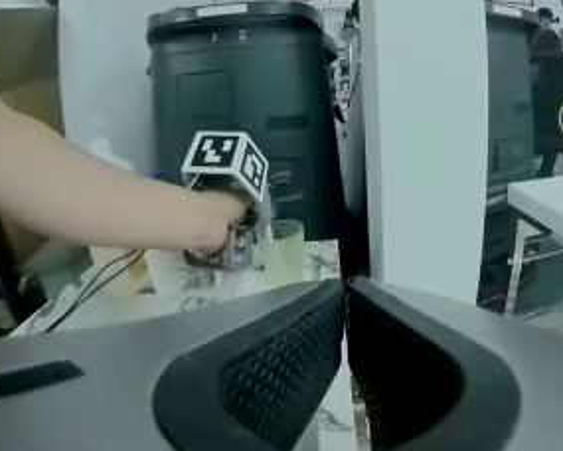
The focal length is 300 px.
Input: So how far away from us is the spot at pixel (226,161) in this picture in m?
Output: roughly 0.351 m
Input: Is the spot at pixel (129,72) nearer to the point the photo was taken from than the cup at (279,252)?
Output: no
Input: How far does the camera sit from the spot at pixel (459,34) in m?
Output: roughly 0.365 m
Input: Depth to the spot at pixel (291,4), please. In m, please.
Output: roughly 0.619 m
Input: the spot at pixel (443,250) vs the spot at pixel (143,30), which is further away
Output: the spot at pixel (143,30)
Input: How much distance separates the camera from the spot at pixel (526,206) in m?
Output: roughly 0.630 m
